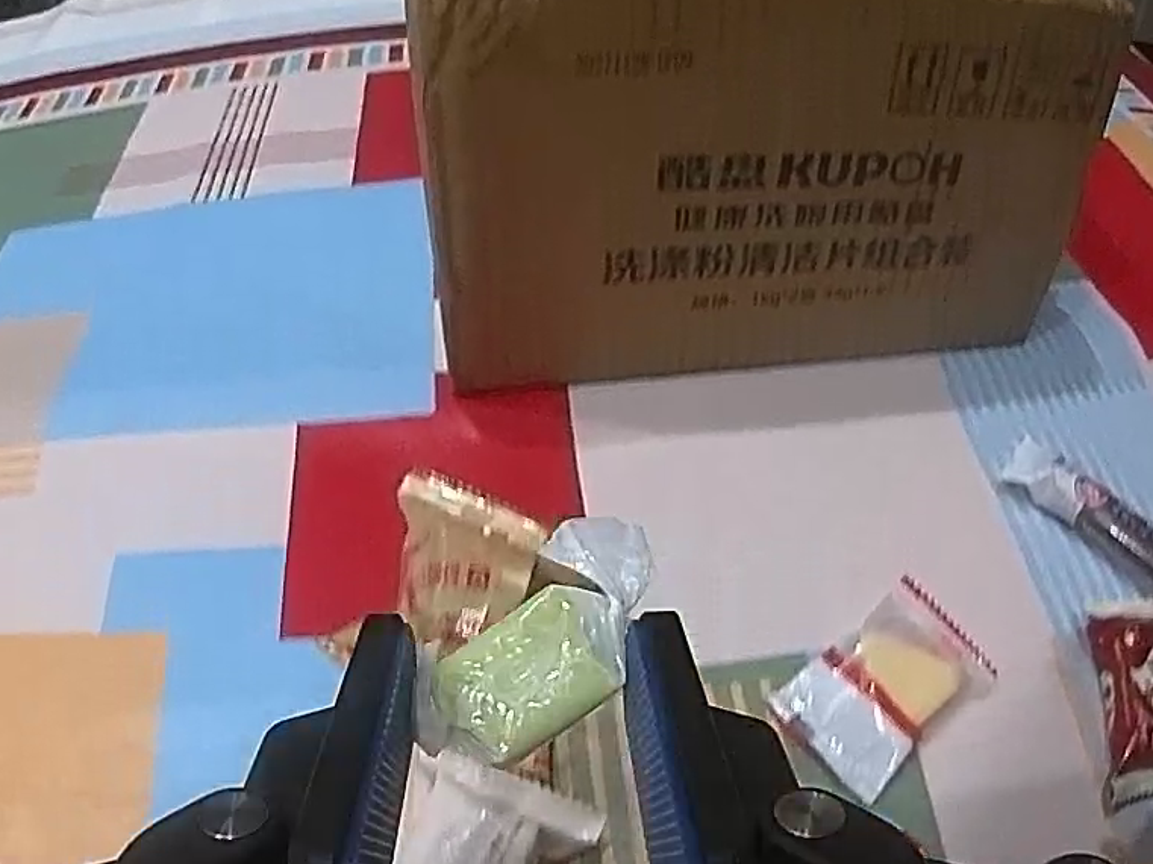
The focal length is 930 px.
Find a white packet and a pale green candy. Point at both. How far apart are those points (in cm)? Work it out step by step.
White packet: pixel (482, 834), depth ≈ 20.3 cm
Pale green candy: pixel (532, 670), depth ≈ 11.9 cm
Offset in the image plane ≈ 6.7 cm
Depth offset = 20.3 - 11.9 = 8.4 cm
Total distance = √(offset in the image plane² + depth offset²) = √(6.7² + 8.4²) = 10.7 cm
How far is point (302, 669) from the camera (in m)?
0.261
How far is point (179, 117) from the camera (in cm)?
49.4
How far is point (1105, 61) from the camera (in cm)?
24.2
